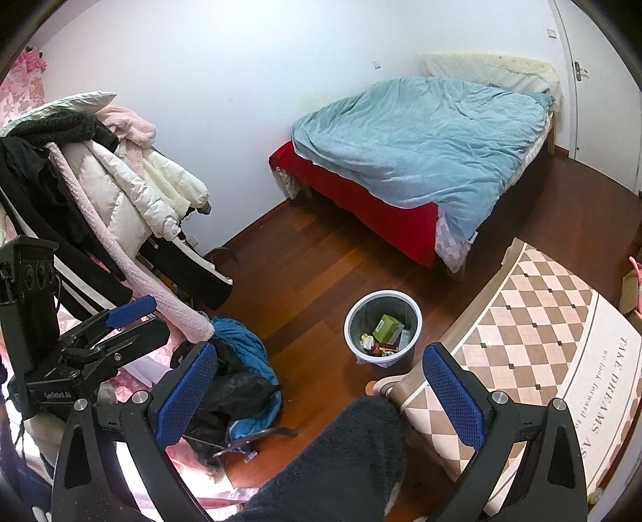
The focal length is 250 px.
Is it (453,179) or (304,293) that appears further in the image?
(304,293)

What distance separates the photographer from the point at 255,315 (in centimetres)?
134.3

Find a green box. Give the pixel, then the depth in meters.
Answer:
(386, 327), 0.817 meters

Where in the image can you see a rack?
[100,180]

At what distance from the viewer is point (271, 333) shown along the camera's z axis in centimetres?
121.9

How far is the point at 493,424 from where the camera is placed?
0.053 meters

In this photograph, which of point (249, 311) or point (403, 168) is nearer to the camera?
point (403, 168)

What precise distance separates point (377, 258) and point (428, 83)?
1.687 metres

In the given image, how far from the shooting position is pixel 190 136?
1.374 meters

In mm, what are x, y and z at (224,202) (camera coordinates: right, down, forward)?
(-727, -540, 1749)

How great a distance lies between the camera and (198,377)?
0.088 meters

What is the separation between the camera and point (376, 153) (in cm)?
89.2

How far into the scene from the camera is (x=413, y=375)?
448 millimetres

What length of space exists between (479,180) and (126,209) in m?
1.065

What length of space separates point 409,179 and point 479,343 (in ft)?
1.928

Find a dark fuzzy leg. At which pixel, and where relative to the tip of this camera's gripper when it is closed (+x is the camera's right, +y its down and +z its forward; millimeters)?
(341, 461), offset (38, 291, 207)

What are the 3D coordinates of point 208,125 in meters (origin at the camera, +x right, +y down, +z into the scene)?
(-0.782, -1.038, 1.394)

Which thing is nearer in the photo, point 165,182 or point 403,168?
point 403,168

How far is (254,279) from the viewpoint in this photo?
5.118ft

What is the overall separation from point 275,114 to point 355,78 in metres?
0.861
